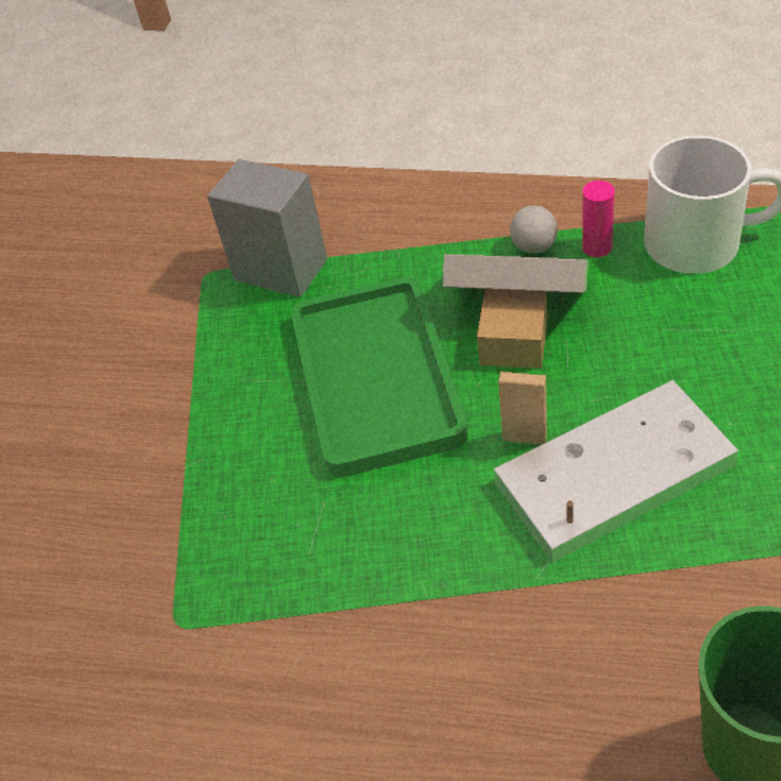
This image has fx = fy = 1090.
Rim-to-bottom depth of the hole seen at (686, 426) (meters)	0.006 metres
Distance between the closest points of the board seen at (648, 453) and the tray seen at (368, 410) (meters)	0.041 metres
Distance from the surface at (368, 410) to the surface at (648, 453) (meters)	0.210 metres
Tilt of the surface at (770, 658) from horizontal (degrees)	83 deg
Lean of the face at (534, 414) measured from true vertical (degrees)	0 deg
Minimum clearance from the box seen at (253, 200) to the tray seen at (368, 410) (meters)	0.021 metres
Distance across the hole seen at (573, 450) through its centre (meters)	0.014 metres
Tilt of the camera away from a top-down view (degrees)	41 deg
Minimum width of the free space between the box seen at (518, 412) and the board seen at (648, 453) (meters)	0.009 metres
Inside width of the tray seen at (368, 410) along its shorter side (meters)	0.092 metres
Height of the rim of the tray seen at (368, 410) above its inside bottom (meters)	0.010 metres
